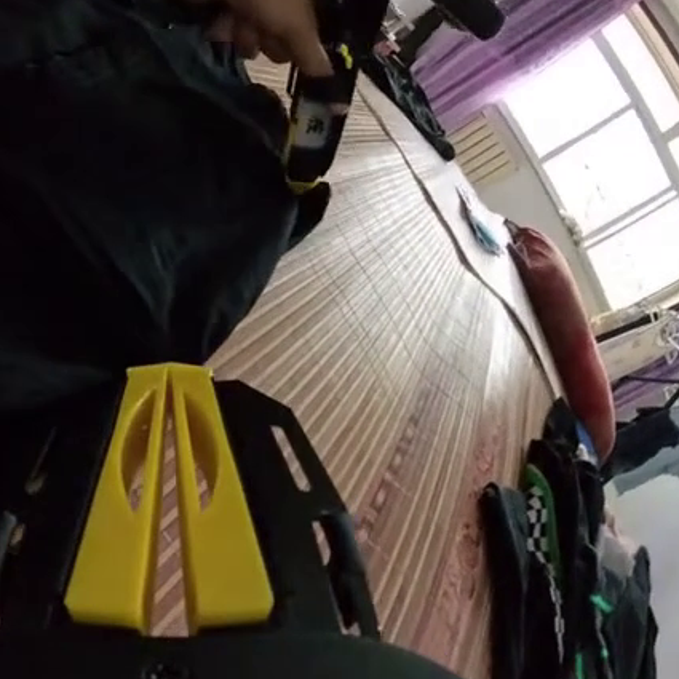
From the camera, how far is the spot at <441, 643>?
Maybe 27.3 cm.
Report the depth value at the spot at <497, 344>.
Maybe 70.6 cm.
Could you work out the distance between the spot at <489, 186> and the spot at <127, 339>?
Roughly 439.4 cm in a straight line.
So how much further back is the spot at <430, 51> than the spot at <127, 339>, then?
The gap is 348.8 cm.
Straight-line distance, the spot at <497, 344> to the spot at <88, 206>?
Approximately 63.9 cm.
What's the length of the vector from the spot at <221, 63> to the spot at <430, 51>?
Looks like 411.2 cm.
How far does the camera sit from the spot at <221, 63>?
Its depth is about 38.7 cm.
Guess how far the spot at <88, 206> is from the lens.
Maybe 18.6 cm.
